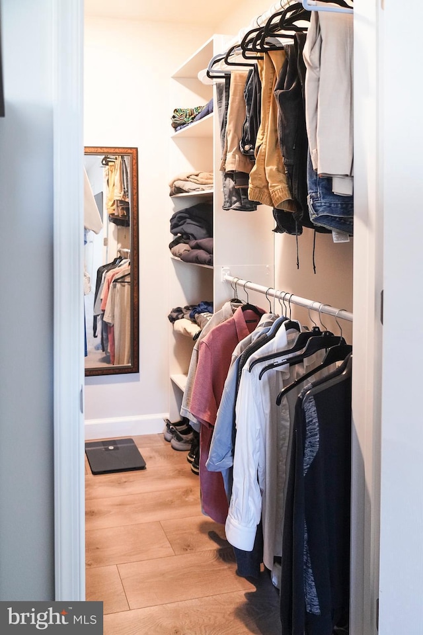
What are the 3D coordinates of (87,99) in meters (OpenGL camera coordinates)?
(-0.75, 1.32, -3.79)

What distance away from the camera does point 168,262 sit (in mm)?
4051

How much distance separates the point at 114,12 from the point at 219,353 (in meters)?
2.29

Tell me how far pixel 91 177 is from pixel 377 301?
104 inches

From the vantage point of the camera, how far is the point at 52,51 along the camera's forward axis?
142 cm

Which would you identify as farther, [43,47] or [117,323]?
[117,323]

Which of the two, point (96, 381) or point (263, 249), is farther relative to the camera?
point (96, 381)

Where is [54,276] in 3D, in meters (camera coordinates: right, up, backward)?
(-0.37, 0.10, -1.45)

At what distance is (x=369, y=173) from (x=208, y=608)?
1.56 metres

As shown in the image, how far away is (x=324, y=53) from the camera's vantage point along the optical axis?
5.92 ft

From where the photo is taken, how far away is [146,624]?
2.10 metres

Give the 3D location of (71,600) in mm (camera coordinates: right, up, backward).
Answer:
(-342, -693, -1526)

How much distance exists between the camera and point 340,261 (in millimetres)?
2529

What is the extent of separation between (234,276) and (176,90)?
1.51 meters

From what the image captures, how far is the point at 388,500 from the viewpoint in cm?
161

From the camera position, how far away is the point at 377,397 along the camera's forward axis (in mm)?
1711

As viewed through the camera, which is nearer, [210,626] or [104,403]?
[210,626]

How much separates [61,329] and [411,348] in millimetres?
865

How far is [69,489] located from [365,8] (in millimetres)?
1464

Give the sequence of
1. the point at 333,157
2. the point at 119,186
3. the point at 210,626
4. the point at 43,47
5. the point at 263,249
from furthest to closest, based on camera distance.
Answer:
the point at 119,186 > the point at 263,249 > the point at 210,626 > the point at 333,157 > the point at 43,47

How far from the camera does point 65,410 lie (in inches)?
58.4

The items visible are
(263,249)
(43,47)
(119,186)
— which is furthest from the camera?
(119,186)

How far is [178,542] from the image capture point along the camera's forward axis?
2684mm
